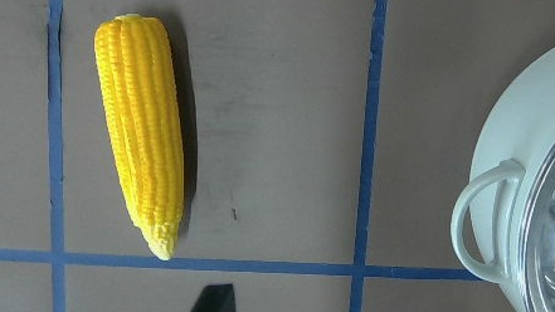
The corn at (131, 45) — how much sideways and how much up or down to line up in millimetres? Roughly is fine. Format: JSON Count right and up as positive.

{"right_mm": -171, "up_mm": 60}

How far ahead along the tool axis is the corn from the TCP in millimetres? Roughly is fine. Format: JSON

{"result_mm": 244}

